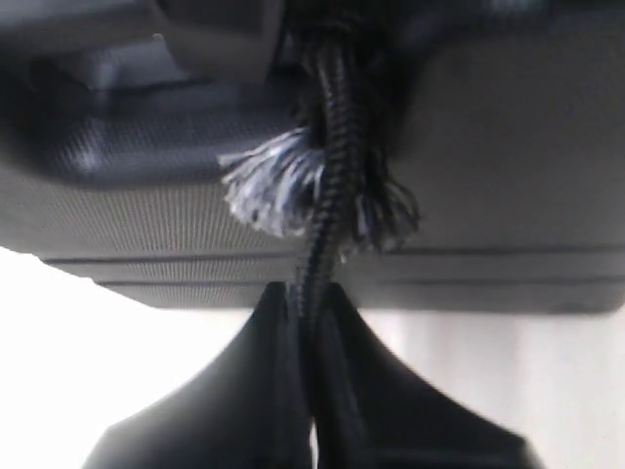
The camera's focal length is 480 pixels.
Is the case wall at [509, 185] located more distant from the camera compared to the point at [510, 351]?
No
